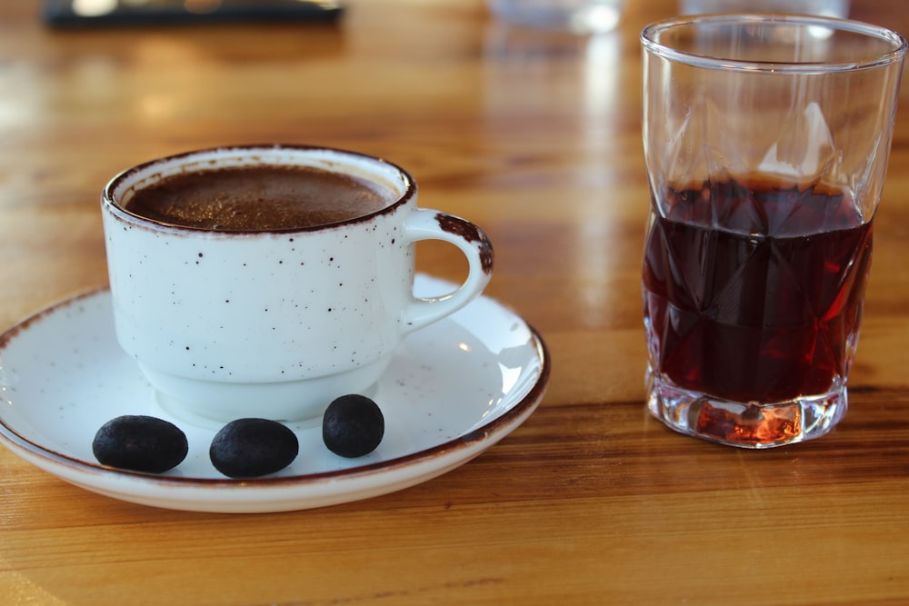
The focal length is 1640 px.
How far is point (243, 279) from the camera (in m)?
0.339
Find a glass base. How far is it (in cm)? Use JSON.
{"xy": [745, 415], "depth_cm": 35.6}
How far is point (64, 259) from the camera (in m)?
0.464
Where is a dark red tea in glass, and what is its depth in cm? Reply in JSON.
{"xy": [754, 295], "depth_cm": 35.1}
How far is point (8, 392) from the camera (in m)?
0.356
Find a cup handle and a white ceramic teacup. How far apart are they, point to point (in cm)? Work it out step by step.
Cup handle: at (467, 246), depth ≈ 35.7 cm
White ceramic teacup: at (274, 290), depth ≈ 34.1 cm
Gap in the image plane ≈ 4.1 cm
Depth gap = 35.7 − 34.1 = 1.6 cm
Distance = √(gap in the image plane² + depth gap²) = √(4.1² + 1.6²) = 4.4 cm
